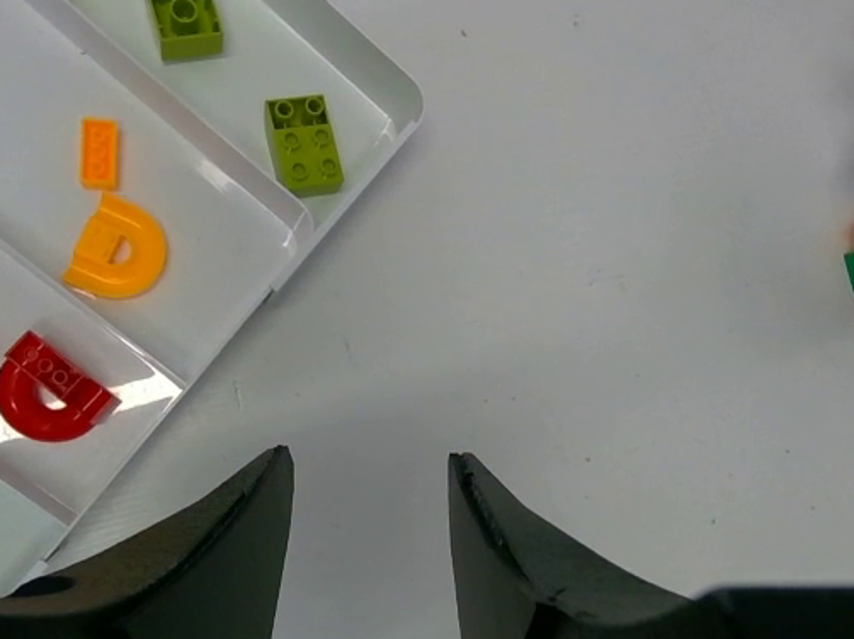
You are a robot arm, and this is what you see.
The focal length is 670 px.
Distance from the claw tips to the small green brick @ (182,9) is estimated at 297 mm.
The Euclidean distance from the gripper fingertips to the thin orange lego @ (99,165) is 255 mm.
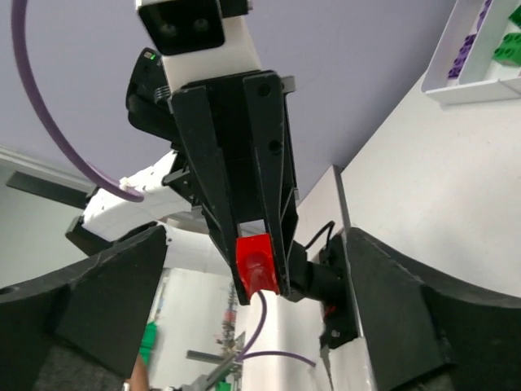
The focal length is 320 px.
Distance from the claw tips to the white plastic tray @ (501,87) is estimated at 368 mm.
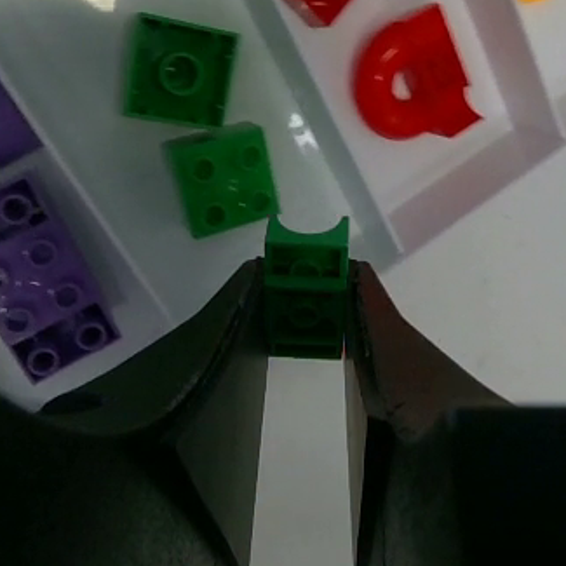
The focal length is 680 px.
Distance from the claw tips to the small green brick @ (303,260) is estimated at 19 mm.
